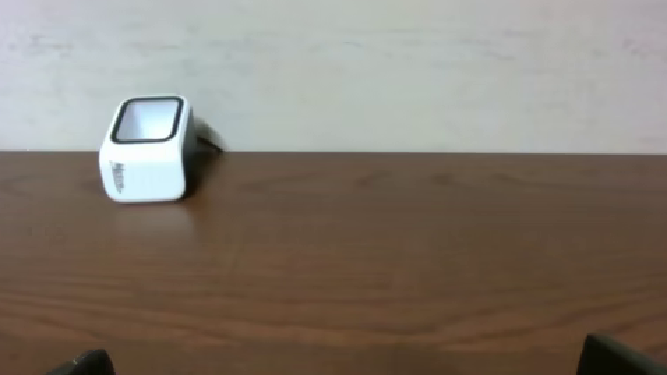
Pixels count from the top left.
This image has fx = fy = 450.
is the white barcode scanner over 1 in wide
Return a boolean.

true

